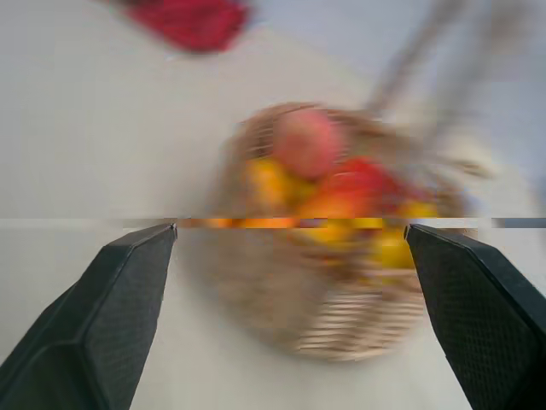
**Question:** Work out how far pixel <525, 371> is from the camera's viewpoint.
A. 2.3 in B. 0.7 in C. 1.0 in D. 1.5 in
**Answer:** A

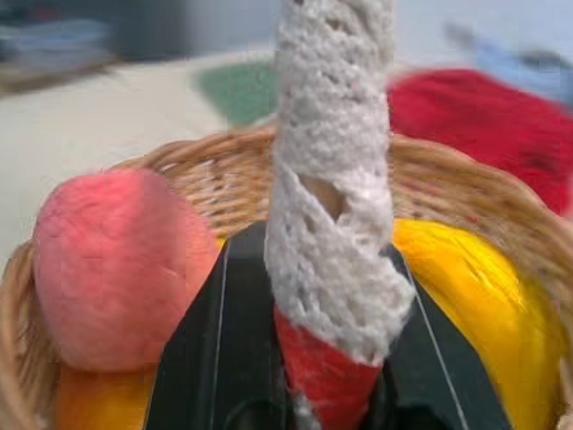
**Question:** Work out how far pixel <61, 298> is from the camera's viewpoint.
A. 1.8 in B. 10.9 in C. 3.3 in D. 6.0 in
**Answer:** D

